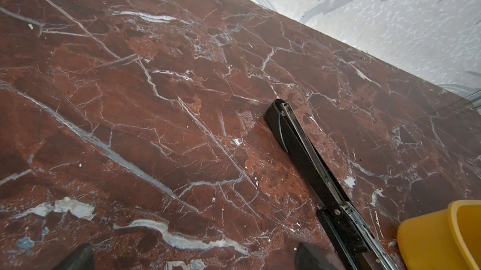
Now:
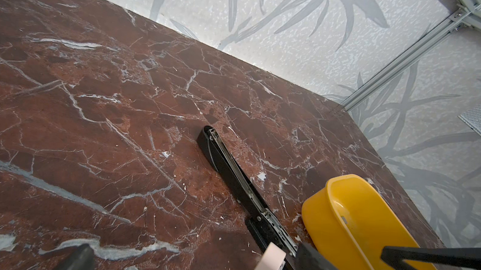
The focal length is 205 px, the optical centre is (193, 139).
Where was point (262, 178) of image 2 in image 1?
[350, 184]
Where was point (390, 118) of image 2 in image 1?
out of view
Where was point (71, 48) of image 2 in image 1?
[147, 21]
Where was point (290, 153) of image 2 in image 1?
[389, 157]
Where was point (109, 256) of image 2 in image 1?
[176, 244]
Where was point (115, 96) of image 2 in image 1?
[187, 74]
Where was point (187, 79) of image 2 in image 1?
[263, 57]
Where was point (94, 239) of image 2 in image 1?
[163, 223]
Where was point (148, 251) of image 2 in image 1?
[215, 247]
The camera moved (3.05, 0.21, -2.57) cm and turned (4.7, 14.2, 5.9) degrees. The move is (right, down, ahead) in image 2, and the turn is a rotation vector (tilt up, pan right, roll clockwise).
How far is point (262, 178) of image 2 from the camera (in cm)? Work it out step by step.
Same point in image 1: (350, 184)
Lens distortion: small
Without the rotation = (350, 184) rotated by (-4.7, -14.2, -5.9) degrees = (287, 182)
Parallax in x = 287 - 262 = 25 px
Pixels from centre = 287 - 193 = 94 px
Depth = (focal length · move right - pixels from centre · move ahead) / parallax = (205 · 3.05 - 94 · (-2.57)) / 25 = (625.25 - (-241.58)) / 25 = 866.83 / 25 = 34.7 cm
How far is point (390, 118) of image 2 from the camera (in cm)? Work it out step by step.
Same point in image 1: out of view, so can't triangulate
Estimated depth ≈ 71.9 cm
